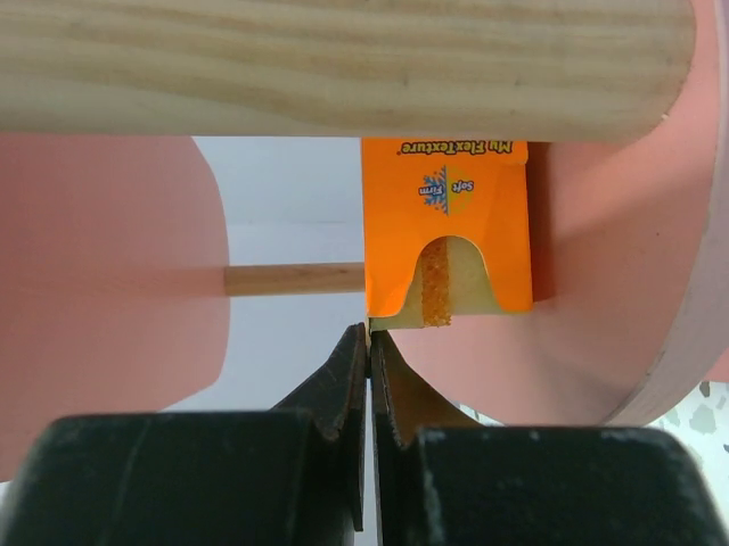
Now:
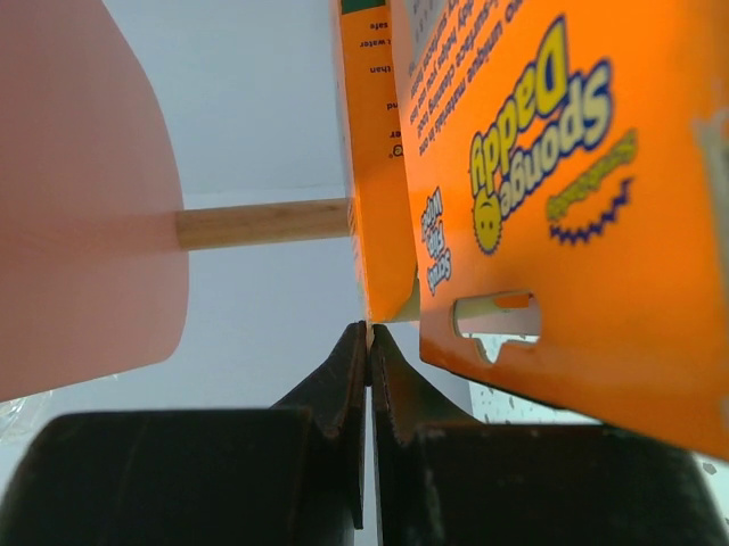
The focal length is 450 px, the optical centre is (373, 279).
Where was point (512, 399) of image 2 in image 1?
hidden
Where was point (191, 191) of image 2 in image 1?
[227, 220]
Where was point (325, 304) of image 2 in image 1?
[337, 327]
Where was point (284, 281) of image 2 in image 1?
[302, 304]
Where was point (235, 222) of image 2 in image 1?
[268, 278]
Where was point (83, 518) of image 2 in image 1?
on the gripper
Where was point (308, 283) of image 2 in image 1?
[323, 308]
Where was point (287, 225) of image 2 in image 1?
[307, 283]
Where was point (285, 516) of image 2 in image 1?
on the gripper
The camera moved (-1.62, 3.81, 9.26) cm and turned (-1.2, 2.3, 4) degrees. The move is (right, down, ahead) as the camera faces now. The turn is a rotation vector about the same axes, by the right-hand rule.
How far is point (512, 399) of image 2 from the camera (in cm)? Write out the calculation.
Match in image 1: hidden, so can't triangulate
Estimated depth ≈ 58.9 cm
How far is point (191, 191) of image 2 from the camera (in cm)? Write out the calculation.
Match in image 1: (227, 220)
Lens distortion: small
Without the rotation = (227, 220) rotated by (1.2, -2.3, -4) degrees = (202, 221)
Parallax in y = 221 - 191 = 30 px
Pixels from centre = 221 - 279 = -58 px
Depth = (focal length * move down - pixels from centre * move ahead) / parallax = (450 * 3.81 - (-58) * 9.26) / 30 = (1714.5 - (-537.08)) / 30 = 2251.58 / 30 = 75.1 cm
